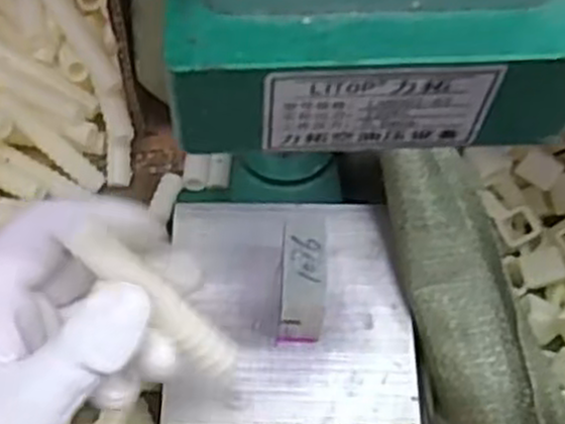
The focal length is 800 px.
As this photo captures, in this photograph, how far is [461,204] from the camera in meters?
0.40

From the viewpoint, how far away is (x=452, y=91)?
0.17 meters

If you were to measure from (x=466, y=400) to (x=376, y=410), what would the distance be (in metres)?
0.04

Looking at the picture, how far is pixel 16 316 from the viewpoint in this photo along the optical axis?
0.27m

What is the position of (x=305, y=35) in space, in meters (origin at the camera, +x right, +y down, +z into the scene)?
(0.004, -0.036, 0.167)

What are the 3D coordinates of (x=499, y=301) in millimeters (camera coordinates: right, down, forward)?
(102, 43, 391)

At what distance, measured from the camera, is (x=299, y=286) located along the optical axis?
36.0cm

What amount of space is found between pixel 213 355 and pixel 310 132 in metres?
0.13

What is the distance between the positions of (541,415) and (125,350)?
20.6cm

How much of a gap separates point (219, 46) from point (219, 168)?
0.32 m

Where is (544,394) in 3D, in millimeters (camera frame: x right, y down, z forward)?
(118, 83, 375)

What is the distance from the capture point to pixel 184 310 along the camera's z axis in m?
0.28

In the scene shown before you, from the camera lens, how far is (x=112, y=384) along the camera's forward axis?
28.0 cm

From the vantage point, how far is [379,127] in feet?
0.61

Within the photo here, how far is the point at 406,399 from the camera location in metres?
0.38

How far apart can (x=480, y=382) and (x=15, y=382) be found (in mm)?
219

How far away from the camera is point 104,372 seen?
0.842 feet
